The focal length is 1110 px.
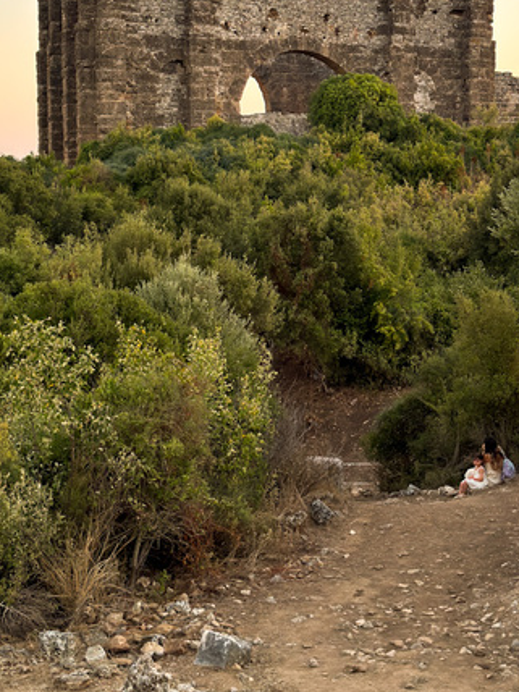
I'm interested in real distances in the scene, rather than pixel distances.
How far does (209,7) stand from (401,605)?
22299 mm

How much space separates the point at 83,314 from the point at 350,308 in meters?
6.78

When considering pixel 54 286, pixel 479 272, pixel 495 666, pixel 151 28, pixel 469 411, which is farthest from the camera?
pixel 151 28

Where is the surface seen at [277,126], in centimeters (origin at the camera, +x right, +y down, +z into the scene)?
(46, -575, 2852)

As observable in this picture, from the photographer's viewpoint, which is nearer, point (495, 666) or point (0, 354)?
point (495, 666)

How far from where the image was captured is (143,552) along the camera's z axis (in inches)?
315

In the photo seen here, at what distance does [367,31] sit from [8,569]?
2431 cm

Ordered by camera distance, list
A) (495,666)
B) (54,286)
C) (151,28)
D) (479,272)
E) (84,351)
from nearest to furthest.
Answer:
(495,666) < (84,351) < (54,286) < (479,272) < (151,28)

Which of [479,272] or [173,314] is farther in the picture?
[479,272]

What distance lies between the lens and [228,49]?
91.9ft

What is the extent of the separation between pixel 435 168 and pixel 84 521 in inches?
715

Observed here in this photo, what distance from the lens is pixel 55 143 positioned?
30883mm

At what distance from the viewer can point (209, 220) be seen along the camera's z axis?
1683 centimetres

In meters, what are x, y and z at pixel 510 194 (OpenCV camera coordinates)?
(2.93, -1.77, 12.67)

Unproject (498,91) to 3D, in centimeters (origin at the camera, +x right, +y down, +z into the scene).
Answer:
(701, -747, 3152)

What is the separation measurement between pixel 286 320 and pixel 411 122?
1261 centimetres

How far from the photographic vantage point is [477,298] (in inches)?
593

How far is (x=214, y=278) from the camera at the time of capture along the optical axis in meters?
11.6

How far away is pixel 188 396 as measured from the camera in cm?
837

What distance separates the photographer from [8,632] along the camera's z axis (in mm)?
7025

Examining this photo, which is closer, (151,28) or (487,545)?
(487,545)

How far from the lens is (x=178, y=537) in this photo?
27.0 feet

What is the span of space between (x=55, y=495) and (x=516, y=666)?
3.27 metres
